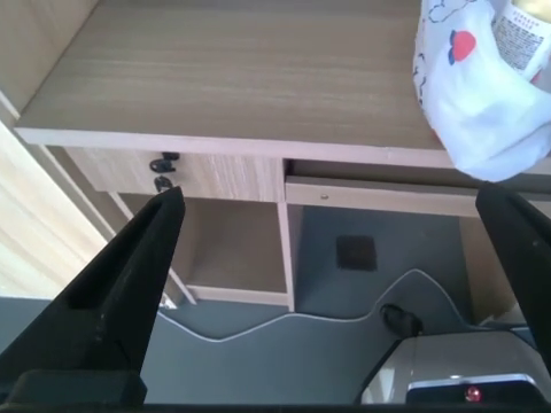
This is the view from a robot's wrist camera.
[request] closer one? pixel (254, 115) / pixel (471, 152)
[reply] Pixel (471, 152), it seems.
